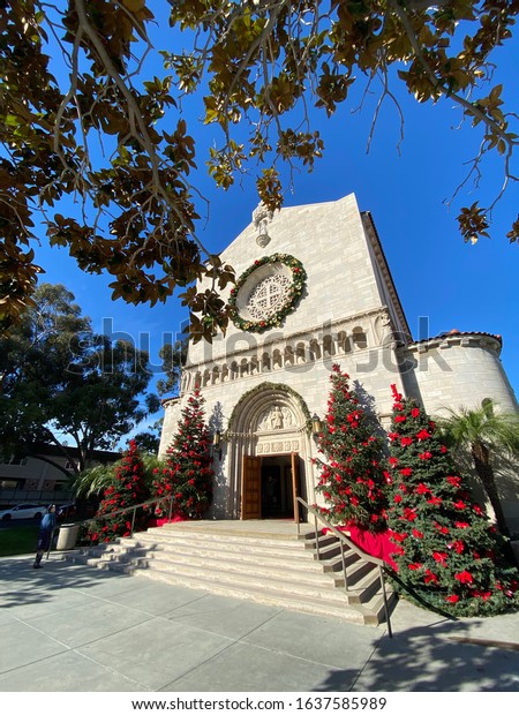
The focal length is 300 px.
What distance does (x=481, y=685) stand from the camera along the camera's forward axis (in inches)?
108

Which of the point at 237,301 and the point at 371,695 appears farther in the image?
the point at 237,301

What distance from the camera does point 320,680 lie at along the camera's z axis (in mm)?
2789

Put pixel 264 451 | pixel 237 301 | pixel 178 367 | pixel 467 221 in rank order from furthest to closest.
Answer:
1. pixel 178 367
2. pixel 237 301
3. pixel 264 451
4. pixel 467 221

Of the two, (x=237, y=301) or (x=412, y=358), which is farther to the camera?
(x=237, y=301)

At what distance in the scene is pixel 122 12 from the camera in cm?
205

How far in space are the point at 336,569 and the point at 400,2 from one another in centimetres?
726

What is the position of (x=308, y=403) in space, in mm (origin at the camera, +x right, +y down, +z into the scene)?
(1703, 1583, 10438)

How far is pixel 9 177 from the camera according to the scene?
2.37 meters

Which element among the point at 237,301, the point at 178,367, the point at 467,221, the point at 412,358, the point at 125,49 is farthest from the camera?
the point at 178,367

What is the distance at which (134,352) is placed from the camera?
81.4 ft

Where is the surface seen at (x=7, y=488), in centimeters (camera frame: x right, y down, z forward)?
(-2258, 1173, 2692)

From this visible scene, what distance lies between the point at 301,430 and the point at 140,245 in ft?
28.3

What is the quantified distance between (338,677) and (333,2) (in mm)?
5641

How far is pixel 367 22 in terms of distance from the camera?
2219 mm

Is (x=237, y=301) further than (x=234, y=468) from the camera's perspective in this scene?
Yes

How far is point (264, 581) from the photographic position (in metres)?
5.39

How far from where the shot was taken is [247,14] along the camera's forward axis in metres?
2.37

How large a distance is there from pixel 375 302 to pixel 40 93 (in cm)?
965

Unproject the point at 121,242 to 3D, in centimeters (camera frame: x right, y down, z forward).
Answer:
(-134, -111, 292)

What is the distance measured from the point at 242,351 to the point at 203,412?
2971 mm

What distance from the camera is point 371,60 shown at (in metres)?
2.39

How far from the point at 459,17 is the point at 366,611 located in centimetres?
642
